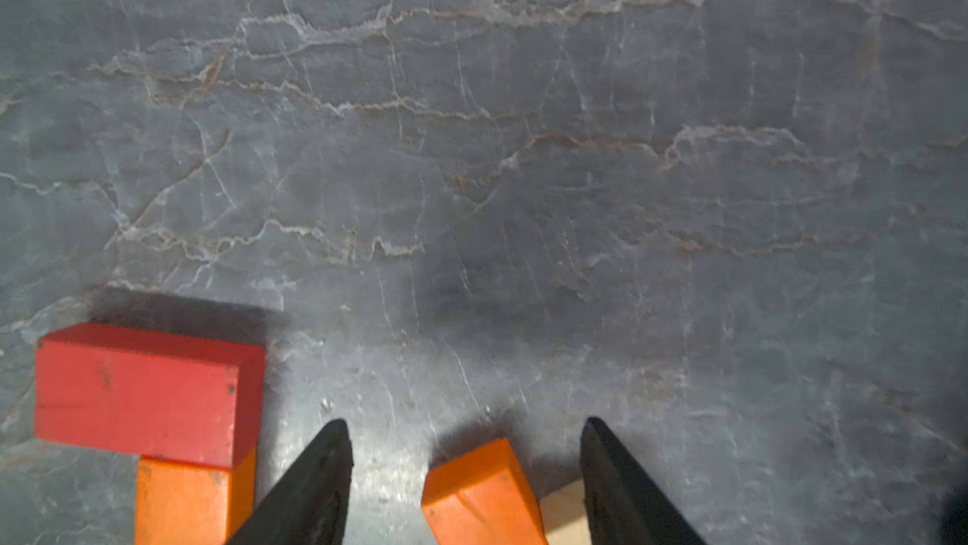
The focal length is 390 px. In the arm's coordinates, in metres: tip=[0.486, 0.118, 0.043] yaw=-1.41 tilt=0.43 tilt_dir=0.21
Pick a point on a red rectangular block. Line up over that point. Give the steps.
Red rectangular block: pixel (161, 395)
Where the gripper would land: (471, 390)
Gap right in the picture ≈ -0.091 m
Gap up in the picture ≈ 0.003 m
Picture right, in the arm's axes = (cos(yaw), sin(yaw)) = (cos(-1.41), sin(-1.41)) = (0.160, -0.987)
Picture up, in the arm's axes = (-sin(yaw), cos(yaw)) = (0.987, 0.160)
Move = gap right × picture right + gap up × picture up = -0.091 × (0.160, -0.987) + 0.003 × (0.987, 0.160) = (-0.012, 0.090) m
New position = tip + move = (0.486, 0.118) + (-0.012, 0.090) = (0.474, 0.208) m
Length of the move = √((-0.012)² + 0.090²) = 0.091 m
Lined up to begin with (within 0.02 m)? 0.091 ≥ 0.02, so no
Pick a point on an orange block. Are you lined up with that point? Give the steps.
Orange block: pixel (477, 498)
Where the gripper would land: (471, 390)
Gap right in the picture ≈ 0.003 m
Gap up in the picture ≈ -0.024 m
Picture right, in the arm's axes = (cos(yaw), sin(yaw)) = (cos(-1.41), sin(-1.41)) = (0.160, -0.987)
Picture up, in the arm's axes = (-sin(yaw), cos(yaw)) = (0.987, 0.160)
Move = gap right × picture right + gap up × picture up = 0.003 × (0.160, -0.987) + (-0.024) × (0.987, 0.160) = (-0.023, -0.007) m
New position = tip + move = (0.486, 0.118) + (-0.023, -0.007) = (0.463, 0.111) m
Length of the move = √((-0.023)² + (-0.007)²) = 0.024 m
Lined up (within 0.02 m)? 0.024 ≥ 0.02, so no
